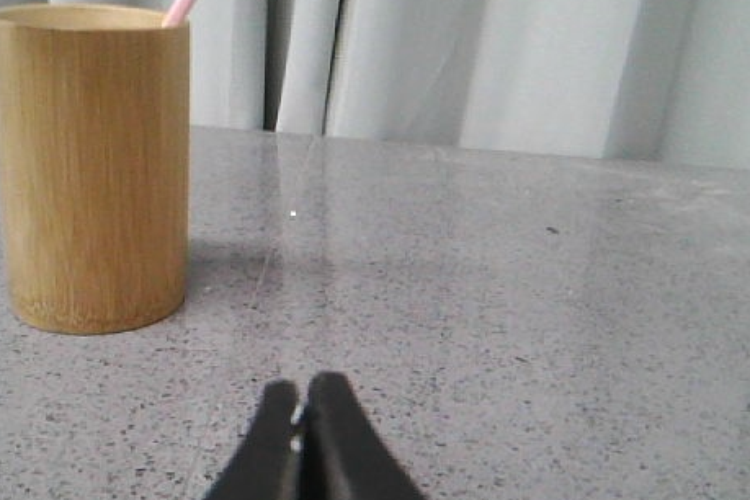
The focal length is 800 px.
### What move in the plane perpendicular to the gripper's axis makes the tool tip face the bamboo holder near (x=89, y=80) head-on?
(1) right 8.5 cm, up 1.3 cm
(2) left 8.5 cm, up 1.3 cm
2

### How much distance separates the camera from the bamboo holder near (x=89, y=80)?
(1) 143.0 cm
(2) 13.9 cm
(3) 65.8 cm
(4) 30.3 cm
4

